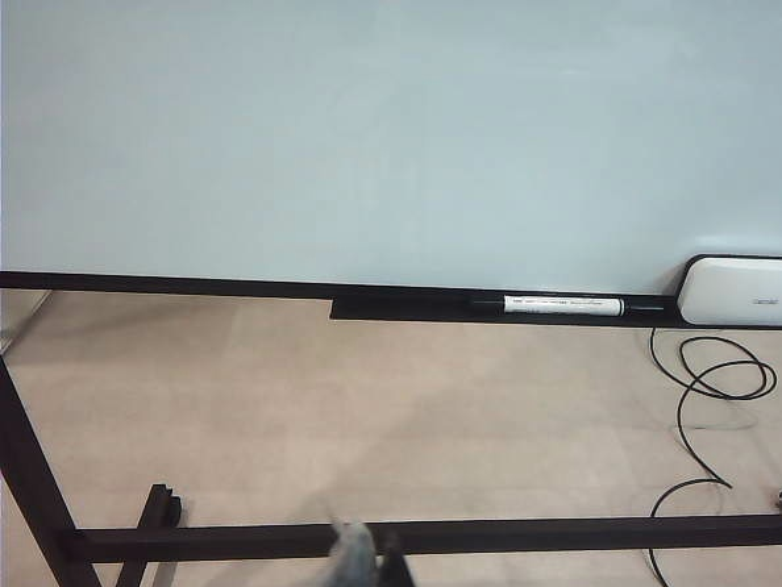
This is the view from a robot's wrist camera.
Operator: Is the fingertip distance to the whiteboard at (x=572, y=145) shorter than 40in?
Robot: yes
